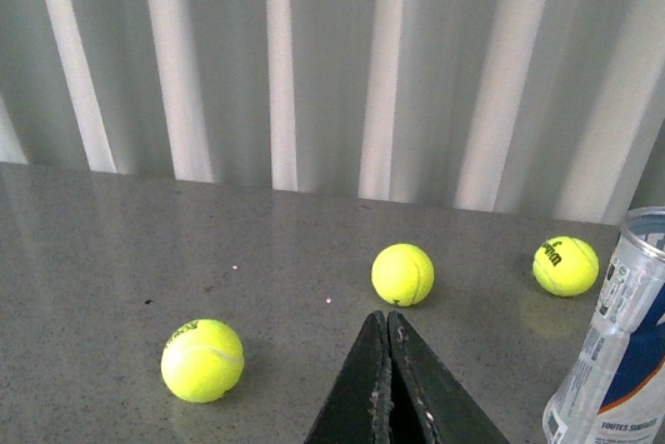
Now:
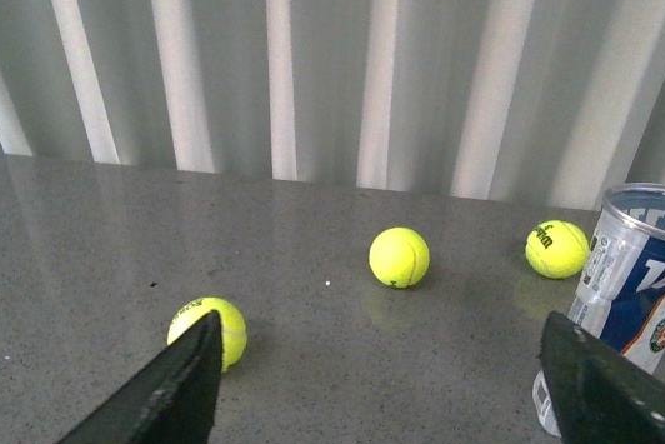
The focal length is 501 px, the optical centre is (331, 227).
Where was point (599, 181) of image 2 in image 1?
[608, 193]
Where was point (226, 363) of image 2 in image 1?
[222, 389]
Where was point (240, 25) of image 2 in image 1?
[240, 32]
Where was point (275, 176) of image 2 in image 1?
[275, 187]
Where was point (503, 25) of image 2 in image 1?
[510, 34]
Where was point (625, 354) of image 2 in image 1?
[643, 388]
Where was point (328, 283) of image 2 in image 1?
[328, 300]
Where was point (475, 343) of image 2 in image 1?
[481, 365]
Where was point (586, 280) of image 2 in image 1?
[603, 311]
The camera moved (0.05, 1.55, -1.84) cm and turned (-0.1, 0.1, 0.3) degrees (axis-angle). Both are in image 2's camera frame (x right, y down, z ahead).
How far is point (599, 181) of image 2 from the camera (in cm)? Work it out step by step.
Same point in image 1: (608, 193)
Lens distortion: small
With the camera's turn undone = (608, 193) rotated by (0.1, -0.1, -0.3) degrees = (607, 191)
Parallax in y = 191 - 181 = 10 px
Pixels from centre = 191 - 227 = -36 px
Depth = (focal length · move down - pixels from centre · move ahead) / parallax = (501 · 1.55 - (-36) · (-1.84)) / 10 = (776.55 - 66.24) / 10 = 710.31 / 10 = 71.0 cm
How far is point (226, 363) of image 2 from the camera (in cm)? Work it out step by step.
Same point in image 1: (222, 389)
Lens distortion: small
With the camera's turn undone = (222, 389) rotated by (0.1, -0.1, -0.3) degrees = (222, 389)
Parallax in y = 389 - 363 = 26 px
Pixels from centre = 389 - 227 = 162 px
Depth = (focal length · move down - pixels from centre · move ahead) / parallax = (501 · 1.55 - 162 · (-1.84)) / 26 = (776.55 - (-298.08)) / 26 = 1074.63 / 26 = 41.3 cm
